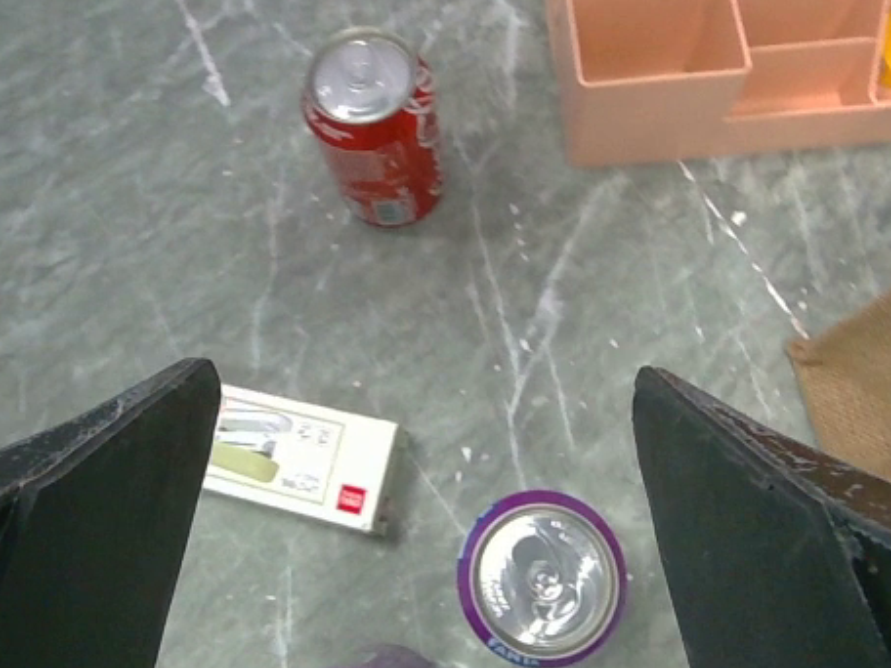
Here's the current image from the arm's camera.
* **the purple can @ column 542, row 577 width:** 59 mm.
